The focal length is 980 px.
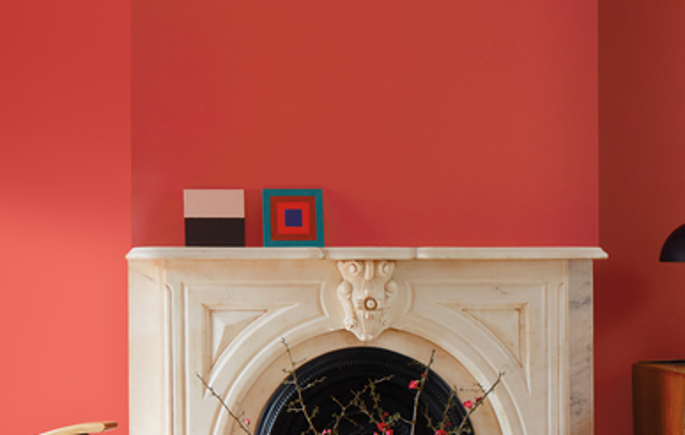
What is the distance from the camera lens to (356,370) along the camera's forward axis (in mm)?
3591

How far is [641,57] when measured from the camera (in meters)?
4.06

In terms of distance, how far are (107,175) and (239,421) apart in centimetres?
127

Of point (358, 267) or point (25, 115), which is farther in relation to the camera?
point (25, 115)

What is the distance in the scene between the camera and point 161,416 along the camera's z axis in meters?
3.55

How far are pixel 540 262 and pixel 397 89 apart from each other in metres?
0.83

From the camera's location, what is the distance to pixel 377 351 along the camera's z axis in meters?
3.60

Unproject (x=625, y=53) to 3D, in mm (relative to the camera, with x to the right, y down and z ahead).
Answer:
(1191, -688, 4064)

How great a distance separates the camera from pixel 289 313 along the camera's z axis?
3555 mm

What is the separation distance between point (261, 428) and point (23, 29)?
1.96 meters

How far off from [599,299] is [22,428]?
2.47 m

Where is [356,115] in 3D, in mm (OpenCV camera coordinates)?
(54, -374, 3608)

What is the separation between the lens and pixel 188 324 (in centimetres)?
356

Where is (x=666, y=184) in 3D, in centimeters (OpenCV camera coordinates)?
(136, -14, 404)

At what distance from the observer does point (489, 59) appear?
11.9ft

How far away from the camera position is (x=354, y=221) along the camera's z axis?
3591 millimetres

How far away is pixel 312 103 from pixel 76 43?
3.89 ft

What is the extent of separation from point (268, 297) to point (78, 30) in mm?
1489

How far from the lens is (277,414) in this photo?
11.6ft
